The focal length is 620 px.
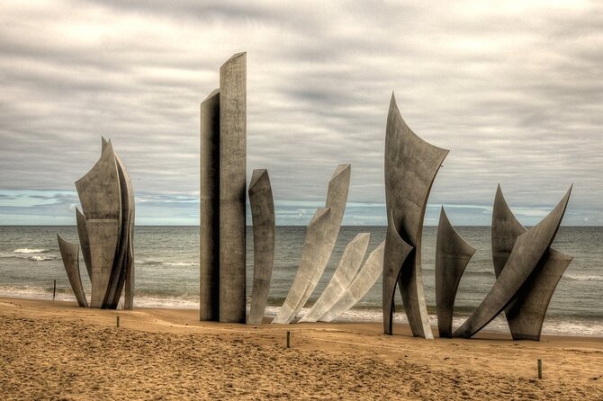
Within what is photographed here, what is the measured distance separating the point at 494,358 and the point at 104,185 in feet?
31.8

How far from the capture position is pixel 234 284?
13.8 metres

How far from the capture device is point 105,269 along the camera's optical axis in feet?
50.2

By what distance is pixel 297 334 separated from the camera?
40.2 feet

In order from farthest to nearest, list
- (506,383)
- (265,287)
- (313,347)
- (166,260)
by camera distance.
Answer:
(166,260)
(265,287)
(313,347)
(506,383)

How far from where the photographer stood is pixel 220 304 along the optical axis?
1395cm

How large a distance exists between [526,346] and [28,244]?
60.7 meters

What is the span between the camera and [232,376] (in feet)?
29.0

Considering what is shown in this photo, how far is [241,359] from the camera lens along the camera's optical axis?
32.2 ft

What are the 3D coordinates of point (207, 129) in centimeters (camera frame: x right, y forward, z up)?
(-216, 1429, 165)

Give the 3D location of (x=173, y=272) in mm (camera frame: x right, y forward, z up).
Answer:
(-7305, 35375, -4127)

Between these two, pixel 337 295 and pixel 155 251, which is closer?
pixel 337 295

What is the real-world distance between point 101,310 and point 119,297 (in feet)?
2.34

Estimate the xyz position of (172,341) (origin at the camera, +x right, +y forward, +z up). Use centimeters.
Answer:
(-228, 1096, -249)

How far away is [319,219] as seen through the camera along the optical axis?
14891 millimetres

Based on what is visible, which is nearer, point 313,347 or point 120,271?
point 313,347

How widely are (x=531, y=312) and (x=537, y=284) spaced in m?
0.65

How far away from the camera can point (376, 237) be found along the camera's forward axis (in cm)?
7756

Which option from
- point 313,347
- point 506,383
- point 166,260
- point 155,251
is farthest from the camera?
point 155,251

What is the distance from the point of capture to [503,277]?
1241 centimetres

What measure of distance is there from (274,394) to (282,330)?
4.85 m

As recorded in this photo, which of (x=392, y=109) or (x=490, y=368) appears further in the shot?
(x=392, y=109)

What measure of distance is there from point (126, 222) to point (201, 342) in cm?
543
